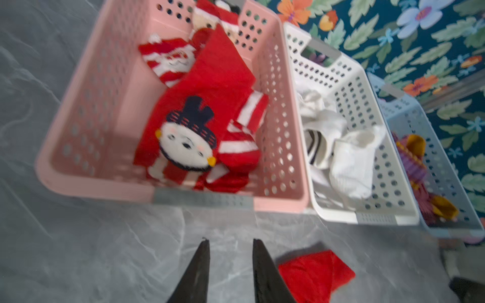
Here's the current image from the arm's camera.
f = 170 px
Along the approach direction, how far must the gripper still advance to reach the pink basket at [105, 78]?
About 0.111 m.

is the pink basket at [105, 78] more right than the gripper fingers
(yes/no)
No.

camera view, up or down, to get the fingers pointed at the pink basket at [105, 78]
Up.

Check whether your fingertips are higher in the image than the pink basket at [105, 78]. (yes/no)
No.

